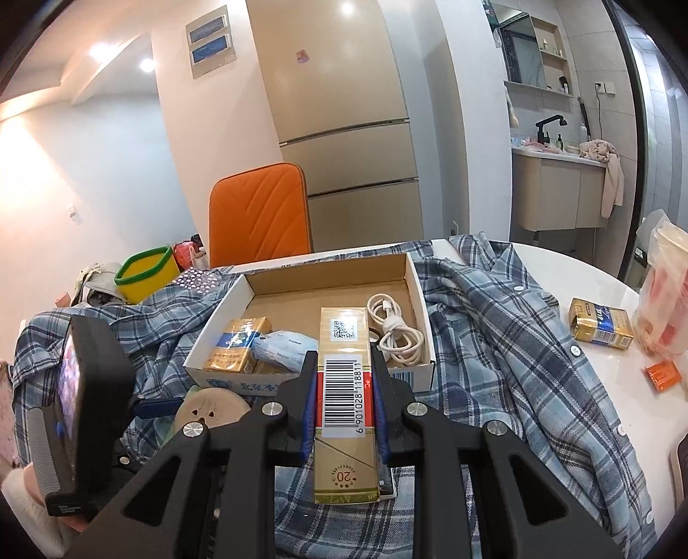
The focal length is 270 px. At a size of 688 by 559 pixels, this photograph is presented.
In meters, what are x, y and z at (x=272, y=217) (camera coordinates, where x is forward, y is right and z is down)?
(0.530, -0.150, -0.154)

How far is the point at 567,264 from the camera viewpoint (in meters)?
0.310

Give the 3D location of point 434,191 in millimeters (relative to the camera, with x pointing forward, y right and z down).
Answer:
(1473, 552, -606)

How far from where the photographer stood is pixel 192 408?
19.7 centimetres

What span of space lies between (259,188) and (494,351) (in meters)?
0.537

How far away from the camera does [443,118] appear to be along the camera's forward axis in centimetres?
107.9

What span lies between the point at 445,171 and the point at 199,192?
1578 millimetres

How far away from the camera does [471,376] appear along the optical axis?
0.670 feet

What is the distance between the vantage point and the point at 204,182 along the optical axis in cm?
148.5

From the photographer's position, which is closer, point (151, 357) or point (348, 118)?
point (151, 357)

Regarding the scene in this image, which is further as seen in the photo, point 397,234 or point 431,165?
point 431,165

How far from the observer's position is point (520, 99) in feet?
3.356

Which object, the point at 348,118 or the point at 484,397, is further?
the point at 348,118

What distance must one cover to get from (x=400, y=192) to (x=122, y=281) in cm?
98.4

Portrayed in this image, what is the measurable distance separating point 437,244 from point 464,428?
408 millimetres

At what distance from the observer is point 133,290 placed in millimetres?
393

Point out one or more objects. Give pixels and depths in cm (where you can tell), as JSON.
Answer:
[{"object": "long gold-and-red cigarette carton", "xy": [344, 387], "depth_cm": 9.9}, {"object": "white worktop", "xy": [602, 301]}, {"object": "orange chair", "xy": [260, 215], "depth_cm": 55.2}, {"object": "cardboard box", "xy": [415, 280], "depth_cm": 27.8}]

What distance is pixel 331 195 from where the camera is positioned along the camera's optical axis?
103.1cm
